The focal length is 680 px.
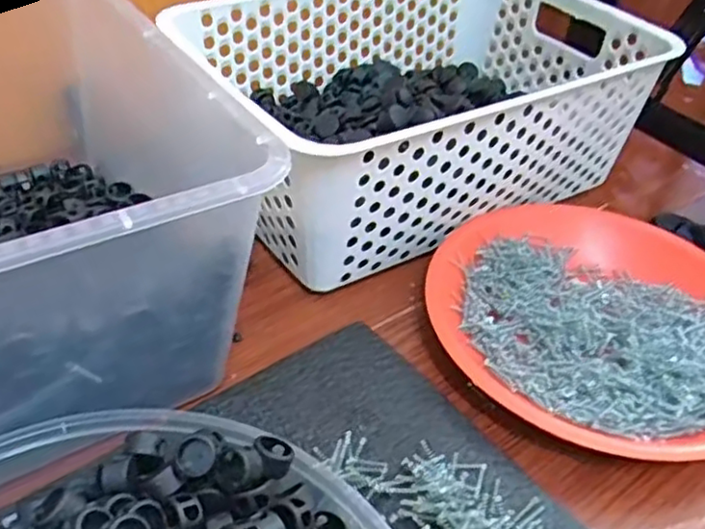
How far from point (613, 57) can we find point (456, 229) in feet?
0.610

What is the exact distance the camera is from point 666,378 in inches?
13.95

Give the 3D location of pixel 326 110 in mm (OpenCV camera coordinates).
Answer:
(-19, -107, 473)

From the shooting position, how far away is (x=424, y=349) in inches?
15.40

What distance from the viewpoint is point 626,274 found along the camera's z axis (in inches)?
17.35

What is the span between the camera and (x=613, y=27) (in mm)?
494

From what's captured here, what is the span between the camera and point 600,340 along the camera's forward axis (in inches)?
15.04

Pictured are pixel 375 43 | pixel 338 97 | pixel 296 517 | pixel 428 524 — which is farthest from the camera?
pixel 375 43

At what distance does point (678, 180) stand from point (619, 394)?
103.0cm

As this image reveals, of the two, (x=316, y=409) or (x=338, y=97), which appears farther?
(x=338, y=97)

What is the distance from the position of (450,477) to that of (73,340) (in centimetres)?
17.6

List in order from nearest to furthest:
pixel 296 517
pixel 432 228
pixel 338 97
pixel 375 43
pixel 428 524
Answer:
pixel 296 517
pixel 428 524
pixel 432 228
pixel 338 97
pixel 375 43

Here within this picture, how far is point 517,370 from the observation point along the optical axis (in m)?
0.362

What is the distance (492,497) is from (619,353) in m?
0.118

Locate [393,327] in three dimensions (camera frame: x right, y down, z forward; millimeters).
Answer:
(24, 38, 403)

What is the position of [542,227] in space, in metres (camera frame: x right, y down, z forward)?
(0.126, -0.024, 0.453)

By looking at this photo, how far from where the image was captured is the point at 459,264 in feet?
1.365

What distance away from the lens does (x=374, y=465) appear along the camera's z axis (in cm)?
31.5

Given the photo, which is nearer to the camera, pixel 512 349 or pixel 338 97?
pixel 512 349

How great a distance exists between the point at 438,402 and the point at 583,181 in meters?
0.232

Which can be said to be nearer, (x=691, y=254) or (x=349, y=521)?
(x=349, y=521)

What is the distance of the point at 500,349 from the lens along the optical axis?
37.4cm

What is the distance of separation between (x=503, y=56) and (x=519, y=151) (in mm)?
197
